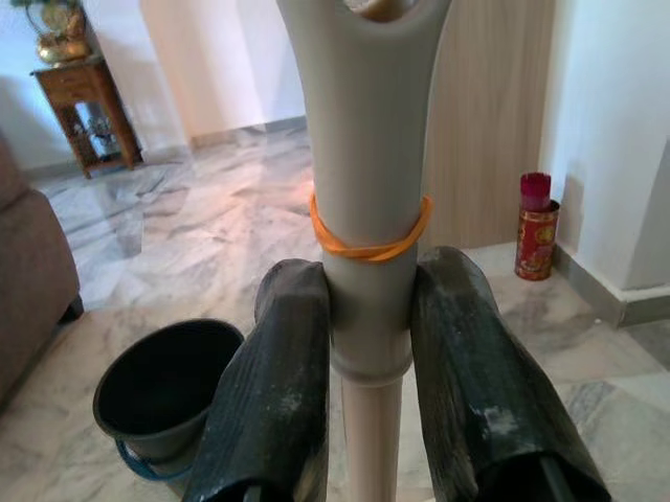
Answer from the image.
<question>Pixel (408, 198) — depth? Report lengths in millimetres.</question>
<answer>77mm</answer>
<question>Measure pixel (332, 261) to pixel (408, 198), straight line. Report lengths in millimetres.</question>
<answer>20mm</answer>
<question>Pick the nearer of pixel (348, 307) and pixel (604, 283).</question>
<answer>pixel (348, 307)</answer>
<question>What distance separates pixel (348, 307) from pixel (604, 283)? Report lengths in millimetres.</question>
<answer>1186mm</answer>
